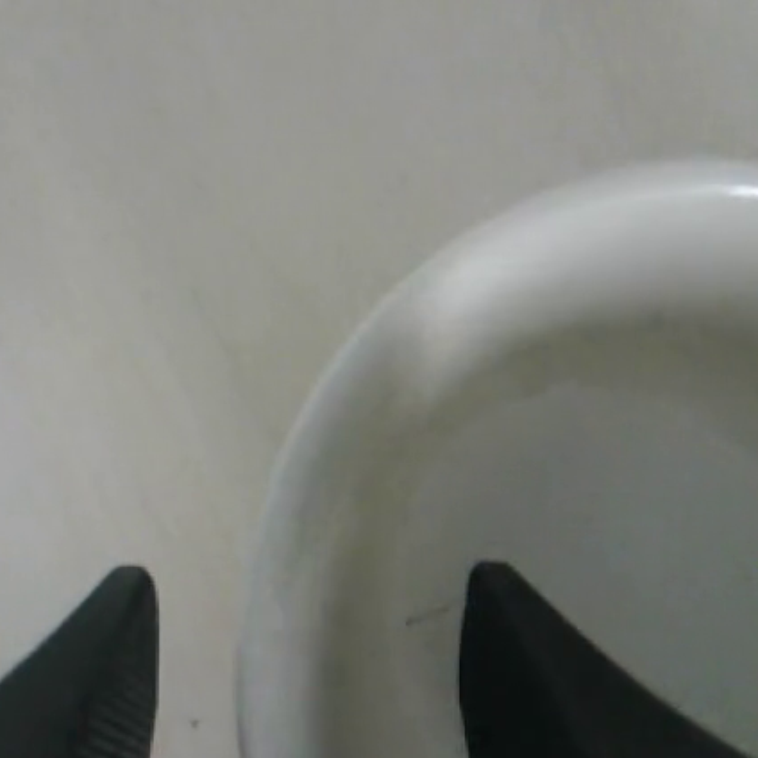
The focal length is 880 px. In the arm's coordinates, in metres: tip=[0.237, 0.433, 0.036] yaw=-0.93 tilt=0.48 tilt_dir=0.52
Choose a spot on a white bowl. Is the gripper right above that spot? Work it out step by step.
White bowl: at (590, 463)
Going straight down, the gripper lands at: (298, 601)
Error right in the picture ≈ 0.051 m
Error up in the picture ≈ 0.025 m
Picture right, in the arm's axes = (cos(yaw), sin(yaw)) = (cos(-0.93), sin(-0.93)) = (0.598, -0.802)
Picture up, in the arm's axes = (-sin(yaw), cos(yaw)) = (0.802, 0.598)
Move = error right × picture right + error up × picture up = 0.051 × (0.598, -0.802) + 0.025 × (0.802, 0.598) = (0.051, -0.026) m
Goal = tip + move = (0.237, 0.433) + (0.051, -0.026) = (0.288, 0.407) m
Distance to move = √(0.051² + (-0.026)²) = 0.057 m
Lined up (within 0.02 m)? 0.057 ≥ 0.02, so no
